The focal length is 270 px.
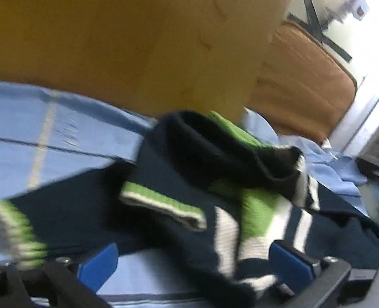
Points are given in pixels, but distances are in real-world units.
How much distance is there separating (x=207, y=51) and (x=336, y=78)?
0.33 metres

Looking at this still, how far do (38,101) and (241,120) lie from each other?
331 mm

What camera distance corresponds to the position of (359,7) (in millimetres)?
368

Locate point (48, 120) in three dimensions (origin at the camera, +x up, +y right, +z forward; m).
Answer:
(0.039, -0.154, 0.269)

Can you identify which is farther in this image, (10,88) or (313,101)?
(313,101)

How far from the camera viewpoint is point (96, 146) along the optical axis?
270 millimetres

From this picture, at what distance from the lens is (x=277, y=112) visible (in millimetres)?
512

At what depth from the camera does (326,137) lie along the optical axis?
2.136 ft

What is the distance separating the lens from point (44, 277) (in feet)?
0.26

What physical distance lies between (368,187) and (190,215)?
0.63 meters

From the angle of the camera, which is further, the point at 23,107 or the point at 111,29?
the point at 111,29

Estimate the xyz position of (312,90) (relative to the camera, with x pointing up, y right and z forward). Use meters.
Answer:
(0.137, 0.255, 0.517)

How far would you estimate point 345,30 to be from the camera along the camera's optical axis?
0.47m

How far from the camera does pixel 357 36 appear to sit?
487 millimetres

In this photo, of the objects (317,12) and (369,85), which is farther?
(369,85)

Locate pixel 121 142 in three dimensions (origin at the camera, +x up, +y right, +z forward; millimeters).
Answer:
(14, -76, 297)

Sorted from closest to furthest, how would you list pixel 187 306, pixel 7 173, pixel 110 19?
pixel 187 306
pixel 7 173
pixel 110 19

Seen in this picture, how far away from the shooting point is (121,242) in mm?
171

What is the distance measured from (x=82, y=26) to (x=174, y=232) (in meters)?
0.29

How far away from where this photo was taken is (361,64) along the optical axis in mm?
548

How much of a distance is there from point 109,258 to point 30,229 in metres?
0.06

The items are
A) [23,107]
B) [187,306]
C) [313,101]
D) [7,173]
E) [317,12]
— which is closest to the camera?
[187,306]

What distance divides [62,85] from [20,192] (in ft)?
0.69
